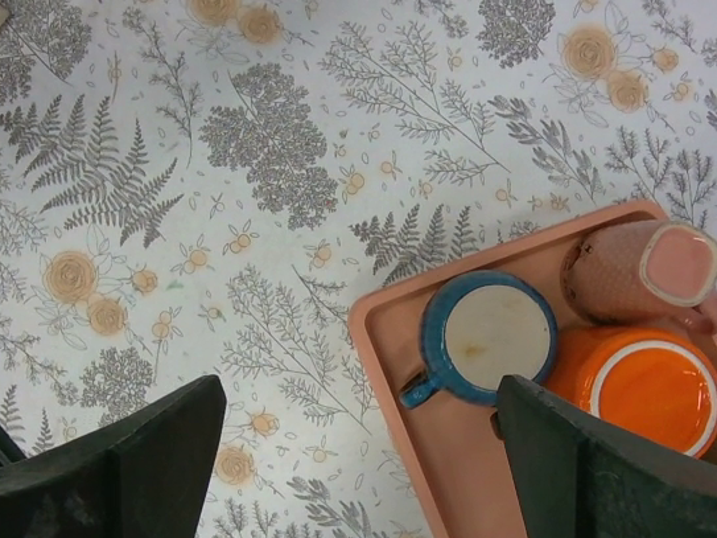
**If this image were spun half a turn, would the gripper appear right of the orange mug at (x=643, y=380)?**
Yes

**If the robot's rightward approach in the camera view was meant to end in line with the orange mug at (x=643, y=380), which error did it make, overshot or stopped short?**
Stopped short

